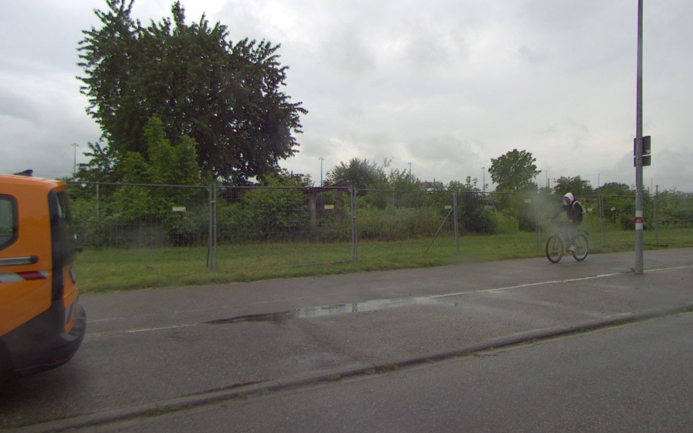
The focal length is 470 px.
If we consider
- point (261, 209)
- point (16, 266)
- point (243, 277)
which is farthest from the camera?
point (261, 209)

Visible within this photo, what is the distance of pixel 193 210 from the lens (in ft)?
56.2

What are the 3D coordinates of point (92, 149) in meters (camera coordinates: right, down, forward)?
(-12.07, -3.06, 22.10)

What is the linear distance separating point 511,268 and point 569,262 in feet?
6.59

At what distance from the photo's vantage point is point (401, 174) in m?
28.8

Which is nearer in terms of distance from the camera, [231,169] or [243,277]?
[243,277]

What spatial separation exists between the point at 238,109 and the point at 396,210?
9.69 meters

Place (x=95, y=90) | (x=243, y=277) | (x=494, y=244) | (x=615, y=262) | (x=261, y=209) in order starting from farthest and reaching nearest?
(x=95, y=90) → (x=261, y=209) → (x=494, y=244) → (x=615, y=262) → (x=243, y=277)

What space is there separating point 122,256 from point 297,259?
5.32 meters

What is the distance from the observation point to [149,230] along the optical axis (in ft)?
53.0

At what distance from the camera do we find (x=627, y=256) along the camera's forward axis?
43.3 feet

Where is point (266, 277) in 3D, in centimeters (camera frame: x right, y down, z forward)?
(-163, 119, 953)

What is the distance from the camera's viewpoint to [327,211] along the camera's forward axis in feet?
68.9

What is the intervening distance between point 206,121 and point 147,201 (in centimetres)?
924

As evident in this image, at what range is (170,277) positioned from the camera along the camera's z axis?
8843mm

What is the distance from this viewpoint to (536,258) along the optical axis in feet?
40.4

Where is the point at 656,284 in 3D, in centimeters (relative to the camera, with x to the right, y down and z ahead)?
(576, 122, 883)

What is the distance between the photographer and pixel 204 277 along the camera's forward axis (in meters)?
9.08

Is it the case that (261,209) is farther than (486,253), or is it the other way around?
(261,209)

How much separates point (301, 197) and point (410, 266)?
10852 millimetres

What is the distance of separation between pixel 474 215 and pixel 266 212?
11.5 m

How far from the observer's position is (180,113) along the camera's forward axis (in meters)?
23.8

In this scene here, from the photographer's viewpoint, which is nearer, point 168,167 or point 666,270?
point 666,270
